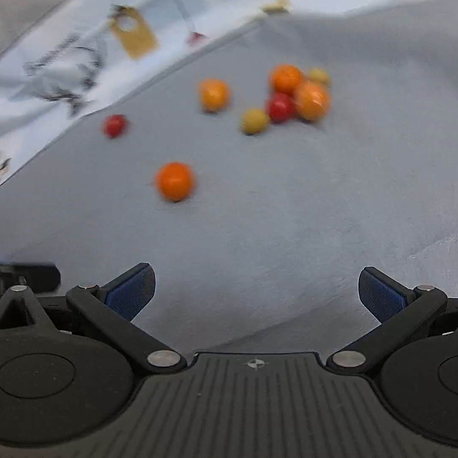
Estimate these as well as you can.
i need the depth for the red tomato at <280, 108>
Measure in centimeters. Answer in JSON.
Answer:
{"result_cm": 31.0}
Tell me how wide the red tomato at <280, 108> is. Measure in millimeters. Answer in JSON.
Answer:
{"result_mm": 30}
